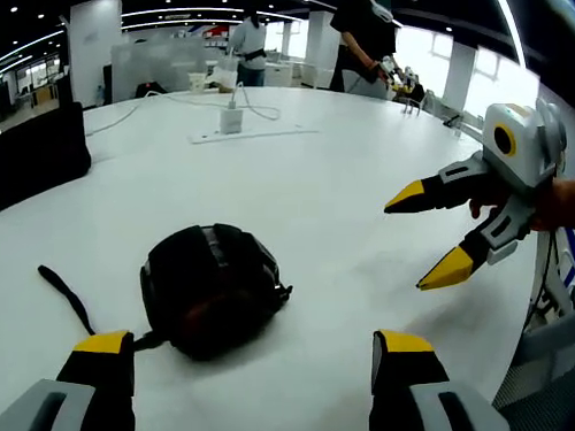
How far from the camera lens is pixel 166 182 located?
1.071 ft

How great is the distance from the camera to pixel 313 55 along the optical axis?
509.8cm

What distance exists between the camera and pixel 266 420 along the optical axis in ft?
0.411

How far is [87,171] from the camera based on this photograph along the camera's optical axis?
1.076ft

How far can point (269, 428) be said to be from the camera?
0.121 m

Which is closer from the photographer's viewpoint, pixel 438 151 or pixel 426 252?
pixel 426 252

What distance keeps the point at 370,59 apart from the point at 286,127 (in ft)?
3.896

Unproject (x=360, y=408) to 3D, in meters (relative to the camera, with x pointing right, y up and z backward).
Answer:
(0.062, -0.146, -0.137)

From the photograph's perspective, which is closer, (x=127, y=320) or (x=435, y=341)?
(x=127, y=320)

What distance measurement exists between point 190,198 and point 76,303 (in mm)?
198

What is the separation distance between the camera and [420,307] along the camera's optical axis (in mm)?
218

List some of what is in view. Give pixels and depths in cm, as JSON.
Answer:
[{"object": "thin black strap", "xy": [64, 293], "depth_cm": 15.2}]

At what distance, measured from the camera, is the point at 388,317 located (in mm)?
206

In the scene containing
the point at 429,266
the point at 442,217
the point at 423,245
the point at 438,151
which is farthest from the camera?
the point at 438,151

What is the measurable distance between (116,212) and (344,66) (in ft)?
5.357

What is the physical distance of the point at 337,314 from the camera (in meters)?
0.204

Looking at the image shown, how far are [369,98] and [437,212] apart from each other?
1297 mm

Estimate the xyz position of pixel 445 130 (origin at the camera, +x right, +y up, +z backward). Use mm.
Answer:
(982, 518, -1197)
